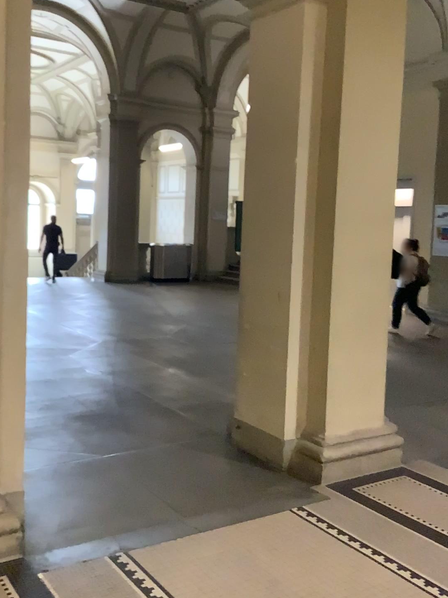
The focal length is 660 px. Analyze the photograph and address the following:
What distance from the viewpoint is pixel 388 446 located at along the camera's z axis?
15.2 ft

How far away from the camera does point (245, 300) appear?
187 inches

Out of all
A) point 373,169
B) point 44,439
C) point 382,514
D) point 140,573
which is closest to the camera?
point 140,573

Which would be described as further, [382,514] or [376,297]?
[376,297]

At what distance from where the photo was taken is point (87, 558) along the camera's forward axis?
316 centimetres

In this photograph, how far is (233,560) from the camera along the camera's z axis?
319cm

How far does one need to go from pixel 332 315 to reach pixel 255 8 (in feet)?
7.02

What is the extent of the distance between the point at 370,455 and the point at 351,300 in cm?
105

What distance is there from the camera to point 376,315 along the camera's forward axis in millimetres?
4460

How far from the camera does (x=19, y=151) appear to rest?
3292 mm

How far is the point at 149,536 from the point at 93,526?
0.31 metres

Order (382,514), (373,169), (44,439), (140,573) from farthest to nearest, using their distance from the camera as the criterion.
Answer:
(44,439)
(373,169)
(382,514)
(140,573)

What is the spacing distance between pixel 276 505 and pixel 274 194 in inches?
77.6

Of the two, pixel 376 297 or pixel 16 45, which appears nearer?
pixel 16 45

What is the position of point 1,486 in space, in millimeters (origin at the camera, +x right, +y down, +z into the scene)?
(-1113, 933, 3316)

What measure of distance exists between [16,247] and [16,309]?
0.32m

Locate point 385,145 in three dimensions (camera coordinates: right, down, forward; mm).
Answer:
(1074, -1025, 4405)

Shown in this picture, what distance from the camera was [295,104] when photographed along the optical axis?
166 inches

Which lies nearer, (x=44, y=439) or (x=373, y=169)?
(x=373, y=169)

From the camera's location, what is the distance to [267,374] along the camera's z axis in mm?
4646

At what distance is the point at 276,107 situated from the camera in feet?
14.4

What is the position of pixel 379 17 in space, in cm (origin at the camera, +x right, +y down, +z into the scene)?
(101, -182, 425)

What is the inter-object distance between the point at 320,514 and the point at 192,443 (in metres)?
1.33
